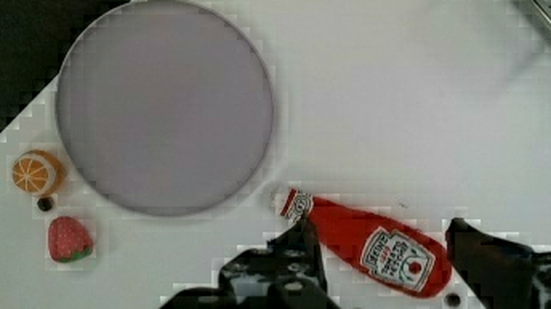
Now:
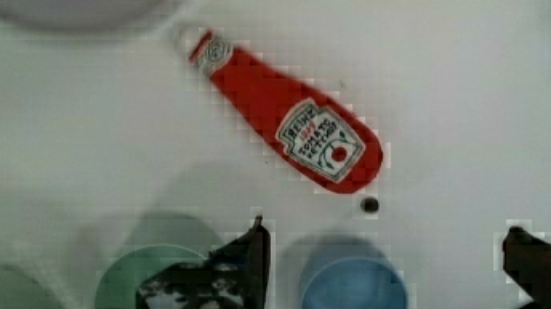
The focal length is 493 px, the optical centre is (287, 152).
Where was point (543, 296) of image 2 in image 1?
on the gripper
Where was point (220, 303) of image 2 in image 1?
on the gripper
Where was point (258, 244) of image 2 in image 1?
on the gripper
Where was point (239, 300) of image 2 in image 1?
on the gripper
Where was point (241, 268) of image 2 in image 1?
on the gripper
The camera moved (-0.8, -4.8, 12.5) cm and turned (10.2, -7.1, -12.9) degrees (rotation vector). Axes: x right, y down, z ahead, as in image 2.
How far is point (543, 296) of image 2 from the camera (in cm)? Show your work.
In image 1: it moves with the camera, so can't triangulate
Depth by eye ≈ 14.7 cm
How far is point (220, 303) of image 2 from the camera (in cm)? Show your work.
In image 1: it moves with the camera, so can't triangulate
Depth by eye ≈ 10.2 cm
